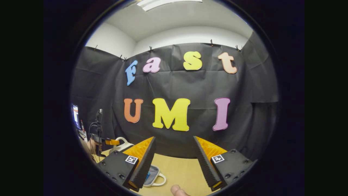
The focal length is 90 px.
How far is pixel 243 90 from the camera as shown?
1.965 ft

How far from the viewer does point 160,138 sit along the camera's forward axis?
2.598ft

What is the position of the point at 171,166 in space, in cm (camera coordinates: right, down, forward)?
(-1.0, 61.1, 64.0)

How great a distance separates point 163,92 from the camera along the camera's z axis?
0.788 m

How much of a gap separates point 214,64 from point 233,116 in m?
0.550

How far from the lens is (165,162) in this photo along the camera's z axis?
69.1 centimetres

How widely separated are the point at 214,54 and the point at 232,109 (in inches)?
23.62

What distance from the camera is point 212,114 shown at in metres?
0.664

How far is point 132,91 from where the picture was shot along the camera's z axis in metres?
0.954

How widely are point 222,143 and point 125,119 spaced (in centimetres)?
107.9

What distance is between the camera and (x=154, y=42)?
1113mm

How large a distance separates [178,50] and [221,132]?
984mm

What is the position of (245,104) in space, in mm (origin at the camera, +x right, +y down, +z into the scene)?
(633, -17, 596)

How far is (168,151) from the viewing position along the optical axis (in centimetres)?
77.2

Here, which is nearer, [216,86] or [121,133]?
[216,86]

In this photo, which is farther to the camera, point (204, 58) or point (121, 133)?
point (121, 133)

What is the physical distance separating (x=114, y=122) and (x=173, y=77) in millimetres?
1024

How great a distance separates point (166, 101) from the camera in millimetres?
782

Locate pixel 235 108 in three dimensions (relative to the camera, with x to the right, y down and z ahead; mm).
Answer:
(522, 19, 620)

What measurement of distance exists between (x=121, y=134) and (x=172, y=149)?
0.768 meters
